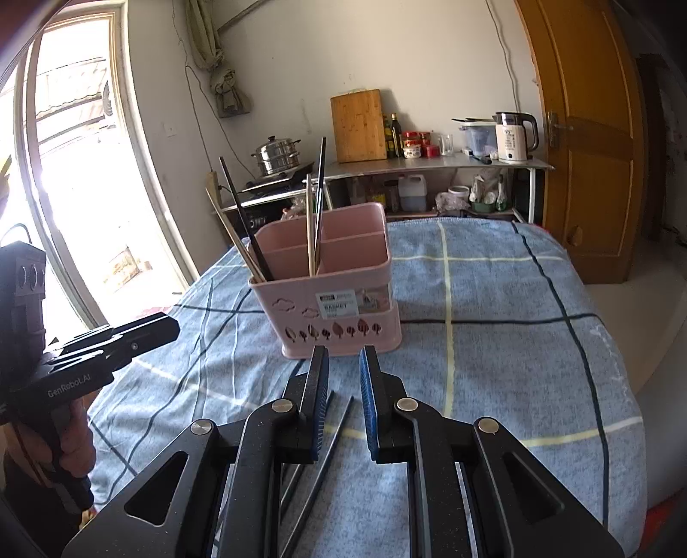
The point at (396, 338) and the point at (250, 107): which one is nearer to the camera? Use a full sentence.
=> Looking at the point at (396, 338) and the point at (250, 107), the camera sits closer to the point at (396, 338).
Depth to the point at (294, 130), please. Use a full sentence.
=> The range from the camera to the point at (294, 130) is 1.46m.
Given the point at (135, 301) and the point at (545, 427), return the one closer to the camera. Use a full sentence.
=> Measured from the camera, the closer of the point at (135, 301) and the point at (545, 427) is the point at (545, 427).
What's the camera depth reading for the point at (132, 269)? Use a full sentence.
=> In camera coordinates, the point at (132, 269) has a depth of 3.06m.
